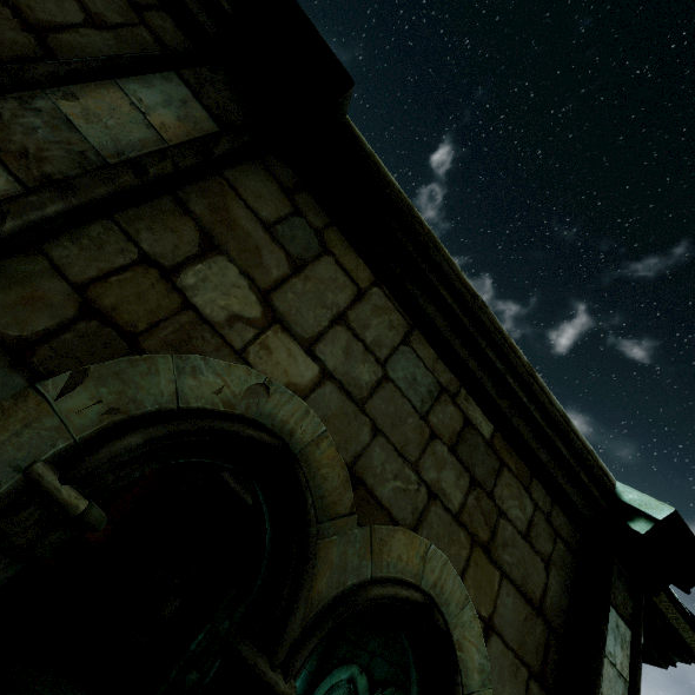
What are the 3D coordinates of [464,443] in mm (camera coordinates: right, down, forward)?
(732, 597, 2332)

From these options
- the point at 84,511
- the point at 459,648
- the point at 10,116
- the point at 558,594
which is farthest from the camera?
the point at 558,594

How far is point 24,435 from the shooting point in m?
1.20

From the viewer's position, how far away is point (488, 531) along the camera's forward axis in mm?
2211

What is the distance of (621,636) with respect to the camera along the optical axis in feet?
7.77

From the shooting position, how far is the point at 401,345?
7.51ft

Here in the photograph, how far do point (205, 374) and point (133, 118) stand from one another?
3.62 feet

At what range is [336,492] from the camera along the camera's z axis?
1.74 metres

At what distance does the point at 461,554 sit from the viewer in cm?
204

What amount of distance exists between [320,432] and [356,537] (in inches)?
19.6

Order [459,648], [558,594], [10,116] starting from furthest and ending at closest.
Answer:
[558,594] → [459,648] → [10,116]

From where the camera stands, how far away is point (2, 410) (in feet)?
3.90

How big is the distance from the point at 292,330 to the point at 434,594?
1.49 m

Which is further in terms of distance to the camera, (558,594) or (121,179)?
(558,594)

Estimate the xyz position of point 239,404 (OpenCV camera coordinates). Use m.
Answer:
(-0.46, 0.24, 1.61)

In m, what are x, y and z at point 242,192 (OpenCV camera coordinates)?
(-0.54, -0.80, 1.96)

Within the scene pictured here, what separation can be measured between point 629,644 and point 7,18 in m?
4.65

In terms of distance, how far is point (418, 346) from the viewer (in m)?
2.37

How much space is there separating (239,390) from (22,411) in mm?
699

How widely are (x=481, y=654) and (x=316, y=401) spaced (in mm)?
1552

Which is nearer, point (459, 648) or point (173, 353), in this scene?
point (173, 353)

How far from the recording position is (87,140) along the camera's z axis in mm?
1451
